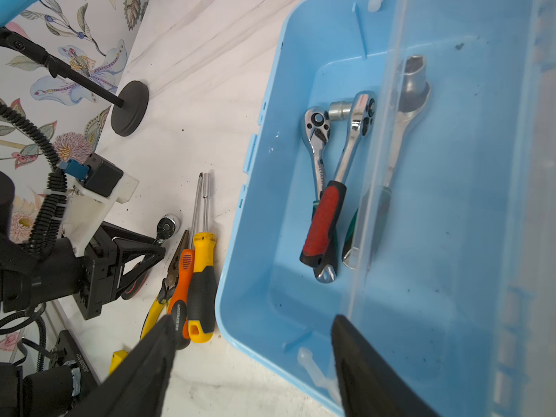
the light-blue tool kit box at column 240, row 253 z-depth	19.0cm
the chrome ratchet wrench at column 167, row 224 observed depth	30.1cm
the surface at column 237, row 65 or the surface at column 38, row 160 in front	the surface at column 237, row 65
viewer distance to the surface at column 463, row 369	16.8cm
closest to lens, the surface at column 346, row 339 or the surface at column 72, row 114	the surface at column 346, row 339
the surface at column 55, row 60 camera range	32.3cm
